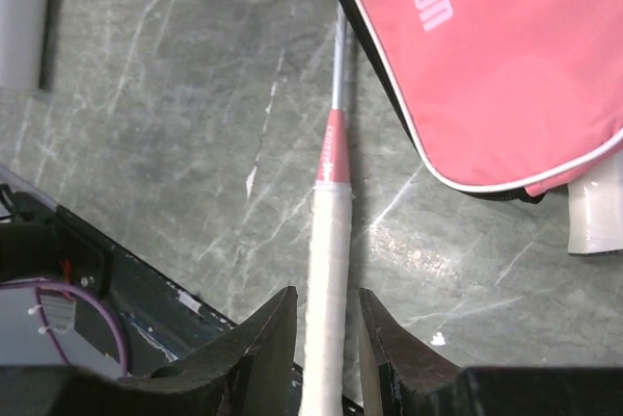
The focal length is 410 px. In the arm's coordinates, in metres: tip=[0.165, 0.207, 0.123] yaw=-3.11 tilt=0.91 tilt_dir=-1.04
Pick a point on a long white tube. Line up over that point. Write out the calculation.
Long white tube: at (319, 413)
Going straight down, the gripper lands at: (434, 260)
Gap right in the picture ≈ -0.066 m
Gap up in the picture ≈ -0.103 m
Picture right, in the arm's axes = (cos(yaw), sin(yaw)) = (cos(-3.11), sin(-3.11)) = (-1.000, -0.032)
Picture up, in the arm's axes = (-sin(yaw), cos(yaw)) = (0.032, -1.000)
Move = gap right × picture right + gap up × picture up = -0.066 × (-1.000, -0.032) + (-0.103) × (0.032, -1.000) = (0.063, 0.105) m
Goal = tip + move = (0.165, 0.207) + (0.063, 0.105) = (0.228, 0.312) m
Distance to move = √(0.063² + 0.105²) = 0.122 m
Lined up before moving (within 0.02 m)? 0.122 ≥ 0.02, so no
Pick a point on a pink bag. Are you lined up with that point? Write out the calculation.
Pink bag: at (513, 94)
Going straight down, the gripper lands at: (434, 260)
Gap right in the picture ≈ 0.049 m
Gap up in the picture ≈ 0.083 m
Picture right, in the arm's axes = (cos(yaw), sin(yaw)) = (cos(-3.11), sin(-3.11)) = (-1.000, -0.032)
Picture up, in the arm's axes = (-sin(yaw), cos(yaw)) = (0.032, -1.000)
Move = gap right × picture right + gap up × picture up = 0.049 × (-1.000, -0.032) + 0.083 × (0.032, -1.000) = (-0.046, -0.085) m
Goal = tip + move = (0.165, 0.207) + (-0.046, -0.085) = (0.119, 0.122) m
Distance to move = √((-0.046)² + (-0.085)²) = 0.097 m
Lined up (within 0.02 m)? 0.097 ≥ 0.02, so no
